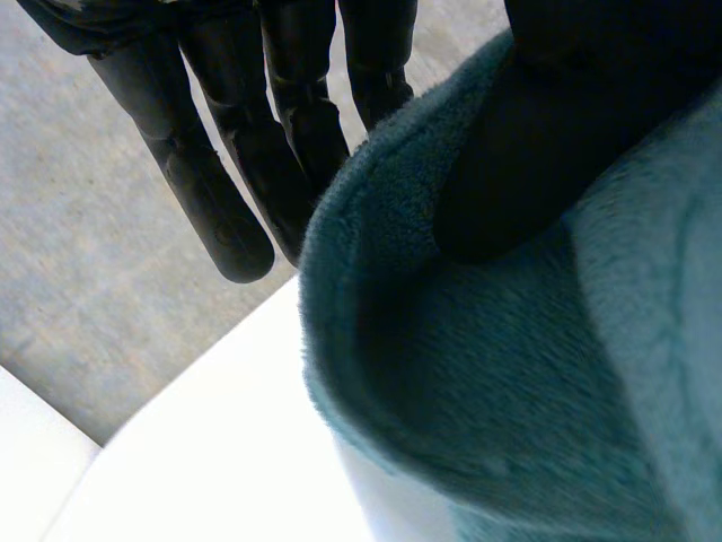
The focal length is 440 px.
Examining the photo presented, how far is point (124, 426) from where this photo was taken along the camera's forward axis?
0.498 meters

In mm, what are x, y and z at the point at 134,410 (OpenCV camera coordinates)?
(-264, 158, 511)

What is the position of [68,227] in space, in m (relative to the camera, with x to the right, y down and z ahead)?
(-0.313, -0.050, 0.467)

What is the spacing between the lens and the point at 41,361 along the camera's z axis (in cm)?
48.2

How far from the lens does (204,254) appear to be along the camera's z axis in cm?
50.3

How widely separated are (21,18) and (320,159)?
0.484 meters

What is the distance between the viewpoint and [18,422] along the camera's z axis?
1.389 ft

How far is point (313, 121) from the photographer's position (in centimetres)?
13.5

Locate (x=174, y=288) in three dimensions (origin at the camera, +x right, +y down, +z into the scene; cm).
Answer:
(-21.3, 1.6, 50.2)

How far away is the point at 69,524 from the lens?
13.11 inches

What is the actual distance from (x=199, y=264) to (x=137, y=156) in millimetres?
132

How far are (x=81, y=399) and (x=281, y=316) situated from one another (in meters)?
0.275

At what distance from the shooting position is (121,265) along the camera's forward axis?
48.5 centimetres

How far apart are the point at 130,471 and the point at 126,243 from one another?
0.246 meters

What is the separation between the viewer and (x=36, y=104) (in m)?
0.443

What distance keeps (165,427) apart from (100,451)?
0.170 meters

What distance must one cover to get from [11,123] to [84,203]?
98 mm

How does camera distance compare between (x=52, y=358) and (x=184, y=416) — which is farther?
(x=52, y=358)

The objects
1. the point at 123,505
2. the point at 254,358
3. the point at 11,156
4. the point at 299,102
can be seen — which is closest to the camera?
the point at 299,102

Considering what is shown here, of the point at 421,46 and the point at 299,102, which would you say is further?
the point at 421,46

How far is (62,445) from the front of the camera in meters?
0.448

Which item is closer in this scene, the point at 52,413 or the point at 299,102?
the point at 299,102

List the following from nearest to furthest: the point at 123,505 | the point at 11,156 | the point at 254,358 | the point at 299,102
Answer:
1. the point at 299,102
2. the point at 123,505
3. the point at 254,358
4. the point at 11,156
